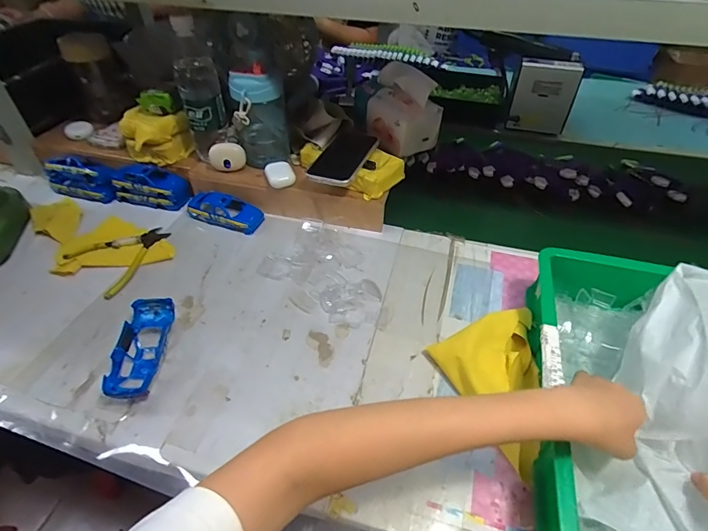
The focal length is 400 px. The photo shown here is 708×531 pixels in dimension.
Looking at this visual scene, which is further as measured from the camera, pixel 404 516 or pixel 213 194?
pixel 213 194

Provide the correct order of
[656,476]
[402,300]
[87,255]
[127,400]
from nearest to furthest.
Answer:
[656,476], [127,400], [402,300], [87,255]

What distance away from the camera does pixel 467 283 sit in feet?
1.95

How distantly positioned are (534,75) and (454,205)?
353 mm

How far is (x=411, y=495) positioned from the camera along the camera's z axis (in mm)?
402

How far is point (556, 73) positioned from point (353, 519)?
903mm

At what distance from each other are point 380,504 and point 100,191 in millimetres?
699

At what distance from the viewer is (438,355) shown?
1.606 feet

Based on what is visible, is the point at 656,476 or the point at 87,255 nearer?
the point at 656,476

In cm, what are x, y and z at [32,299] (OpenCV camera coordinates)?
(-45.6, 4.8, 57.1)

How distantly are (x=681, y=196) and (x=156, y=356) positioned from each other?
896 mm

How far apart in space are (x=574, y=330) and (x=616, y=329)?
0.165 feet

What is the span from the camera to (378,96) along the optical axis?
0.74m

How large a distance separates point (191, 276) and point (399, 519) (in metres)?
0.42

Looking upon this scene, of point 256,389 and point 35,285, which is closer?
point 256,389

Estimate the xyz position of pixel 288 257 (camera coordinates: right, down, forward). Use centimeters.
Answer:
(-10.3, -1.3, 63.2)

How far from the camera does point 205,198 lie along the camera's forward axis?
703 mm

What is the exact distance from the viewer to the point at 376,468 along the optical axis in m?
0.30

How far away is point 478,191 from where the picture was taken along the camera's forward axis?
30.79 inches

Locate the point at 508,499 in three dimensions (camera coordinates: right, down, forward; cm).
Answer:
(15.2, 23.1, 39.5)

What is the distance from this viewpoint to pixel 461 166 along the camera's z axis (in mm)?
799

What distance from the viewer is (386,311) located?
55.9 cm

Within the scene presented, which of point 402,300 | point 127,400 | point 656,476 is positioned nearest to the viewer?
point 656,476
